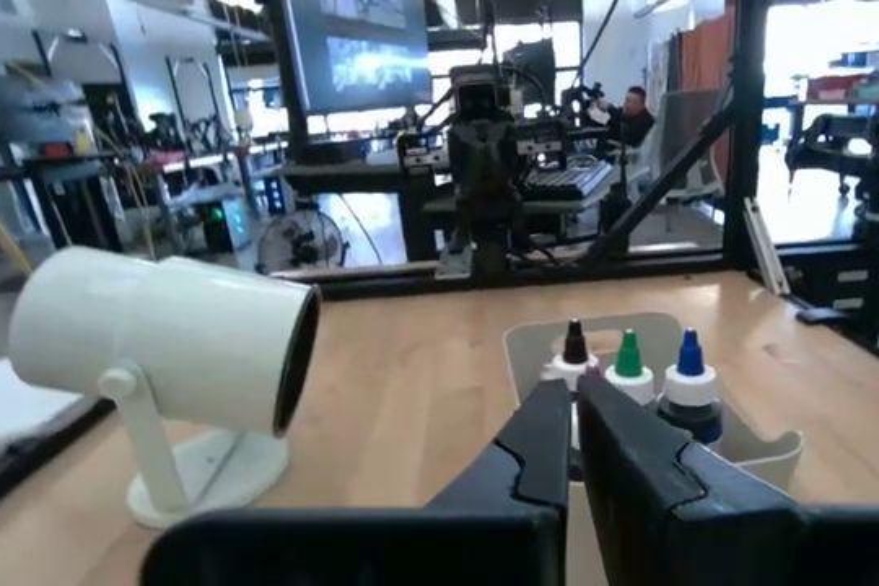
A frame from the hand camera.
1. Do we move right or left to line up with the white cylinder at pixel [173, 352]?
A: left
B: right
A
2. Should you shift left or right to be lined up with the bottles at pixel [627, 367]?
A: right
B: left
A
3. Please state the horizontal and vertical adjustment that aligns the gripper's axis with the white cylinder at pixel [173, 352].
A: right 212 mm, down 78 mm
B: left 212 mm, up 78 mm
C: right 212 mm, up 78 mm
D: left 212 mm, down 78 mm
D
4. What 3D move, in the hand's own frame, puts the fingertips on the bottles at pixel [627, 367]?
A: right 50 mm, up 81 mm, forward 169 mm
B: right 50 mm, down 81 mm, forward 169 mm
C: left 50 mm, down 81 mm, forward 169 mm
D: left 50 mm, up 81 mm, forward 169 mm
B
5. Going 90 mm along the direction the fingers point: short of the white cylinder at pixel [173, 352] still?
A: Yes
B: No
A
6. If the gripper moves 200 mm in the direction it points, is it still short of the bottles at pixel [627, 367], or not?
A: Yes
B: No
B
